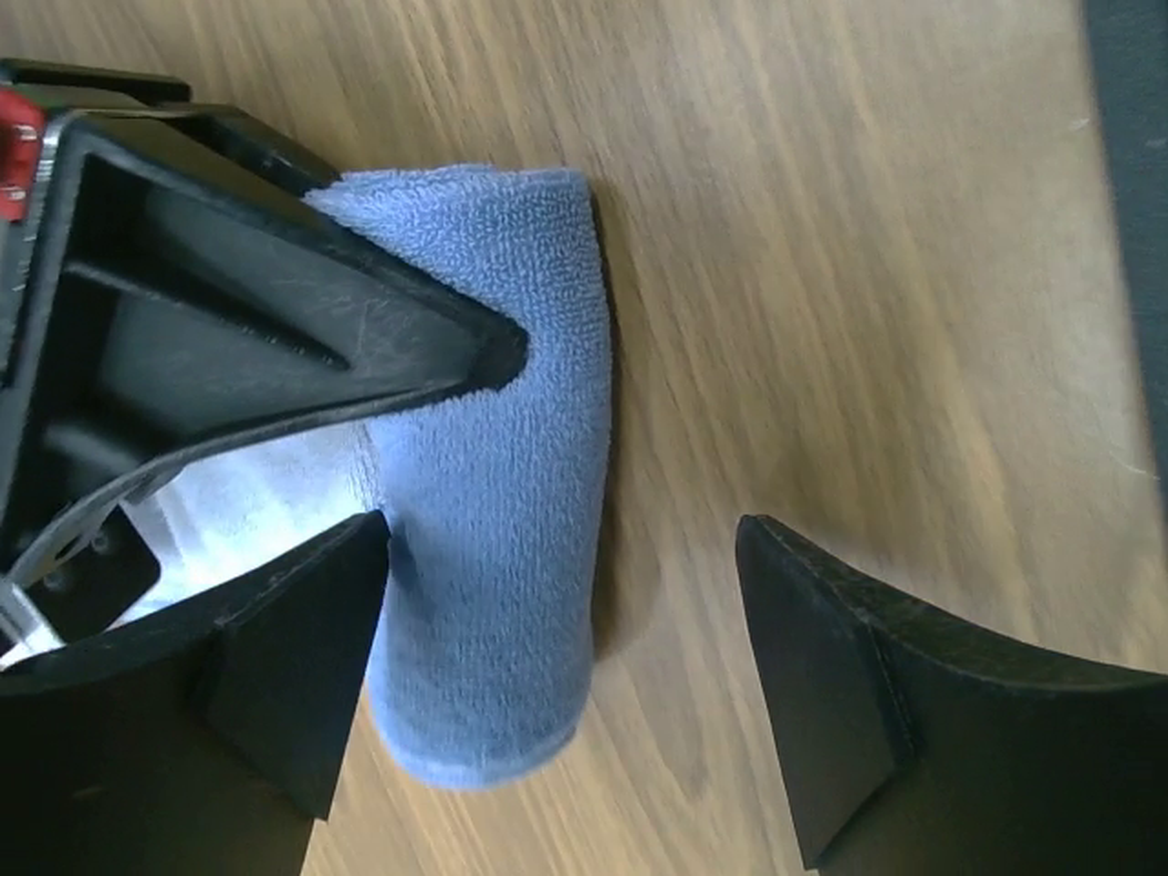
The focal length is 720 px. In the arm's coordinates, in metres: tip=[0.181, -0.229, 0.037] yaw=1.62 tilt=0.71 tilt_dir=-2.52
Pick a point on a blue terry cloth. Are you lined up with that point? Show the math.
Blue terry cloth: pixel (493, 475)
Where the gripper would land if lowered vertically: (561, 526)
Offset right in the picture ≈ -0.012 m
Offset up in the picture ≈ 0.012 m
Picture right, in the arm's axes = (cos(yaw), sin(yaw)) = (cos(1.62), sin(1.62)) = (-0.049, 0.999)
Picture up, in the arm's axes = (-sin(yaw), cos(yaw)) = (-0.999, -0.049)
Move = offset right × picture right + offset up × picture up = -0.012 × (-0.049, 0.999) + 0.012 × (-0.999, -0.049) = (-0.011, -0.013) m
Target = tip + move = (0.181, -0.229) + (-0.011, -0.013) = (0.170, -0.242) m
Length of the move = √((-0.011)² + (-0.013)²) = 0.017 m
Lined up (within 0.02 m)? 0.017 < 0.02, so yes
